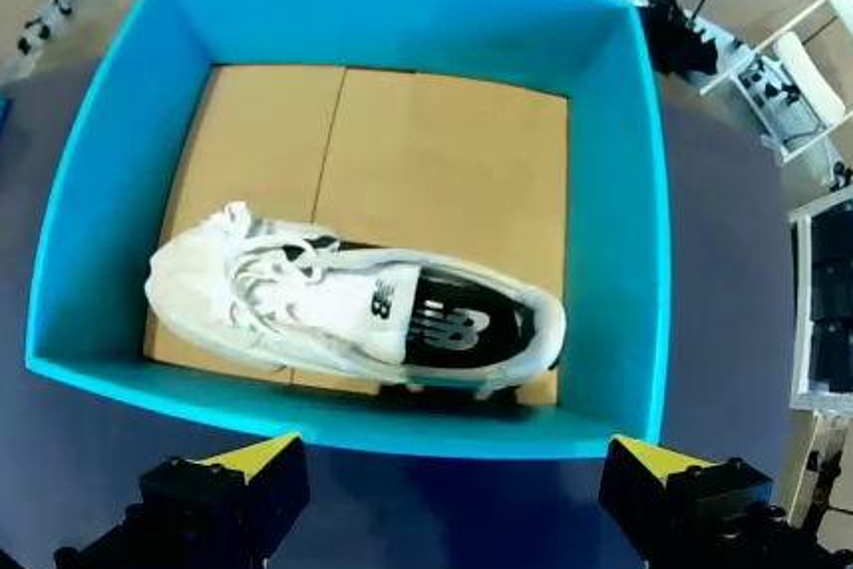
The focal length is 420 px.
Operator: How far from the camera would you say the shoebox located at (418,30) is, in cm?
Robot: Around 29 centimeters.
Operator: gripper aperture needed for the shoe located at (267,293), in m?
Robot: Around 0.07 meters.
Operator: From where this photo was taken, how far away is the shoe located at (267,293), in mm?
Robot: Around 224 millimeters.
